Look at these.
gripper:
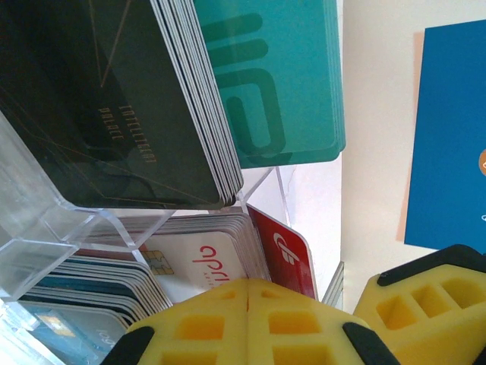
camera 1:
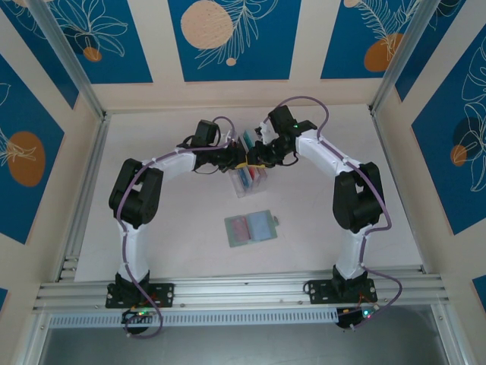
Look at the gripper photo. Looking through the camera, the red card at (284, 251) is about 9.0 cm away.
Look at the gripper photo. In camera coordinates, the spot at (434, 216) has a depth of 59.2 cm.
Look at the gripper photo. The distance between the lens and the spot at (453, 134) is 53.4 cm.
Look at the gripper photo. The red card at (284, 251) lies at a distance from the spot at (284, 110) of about 4.2 cm.
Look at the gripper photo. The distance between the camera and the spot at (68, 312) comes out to 7.8 cm.
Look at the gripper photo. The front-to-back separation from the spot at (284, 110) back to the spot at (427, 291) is 3.0 cm.
